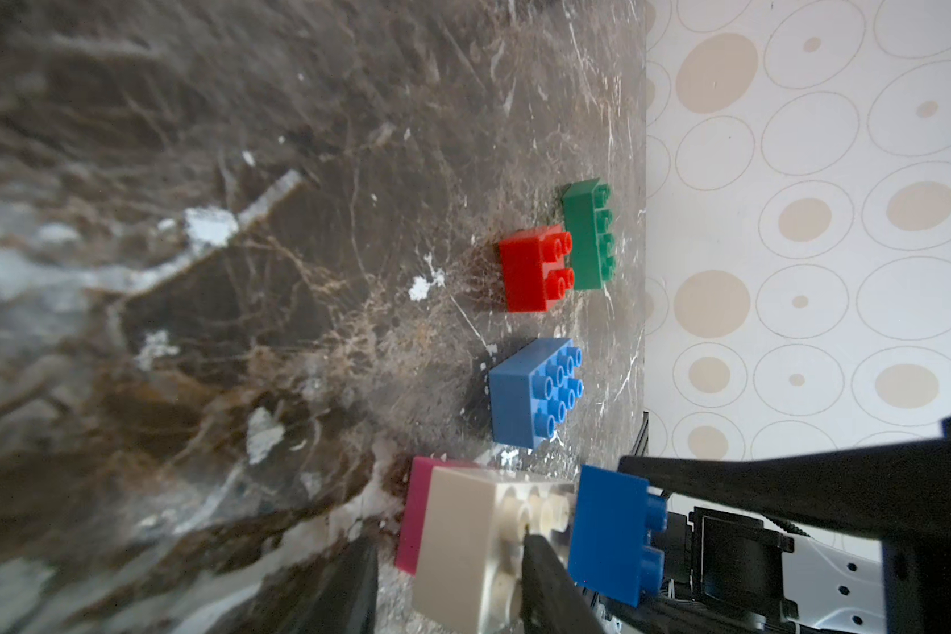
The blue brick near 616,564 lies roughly 5.0 centimetres from the fingertips.
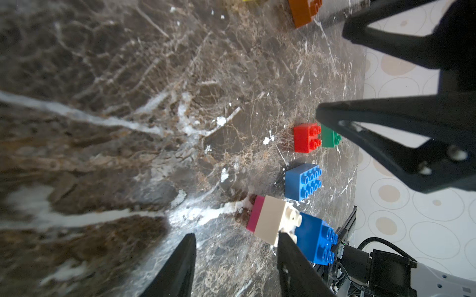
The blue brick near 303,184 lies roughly 13.4 centimetres from the fingertips.
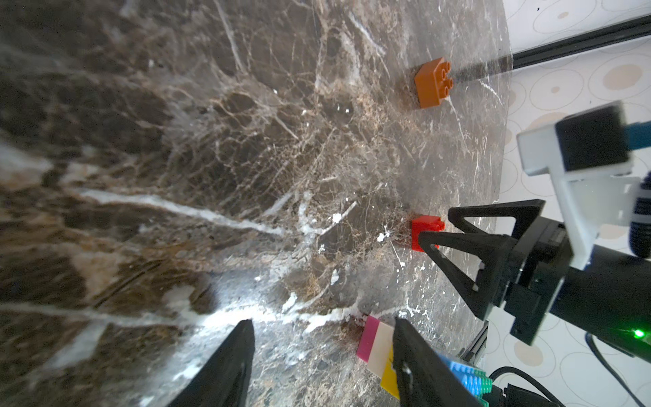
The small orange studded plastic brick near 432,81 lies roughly 22.7 centimetres from the fingertips.
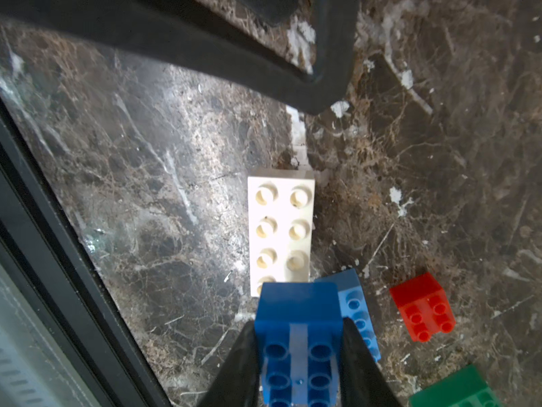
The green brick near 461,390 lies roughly 18.8 centimetres from the fingertips.
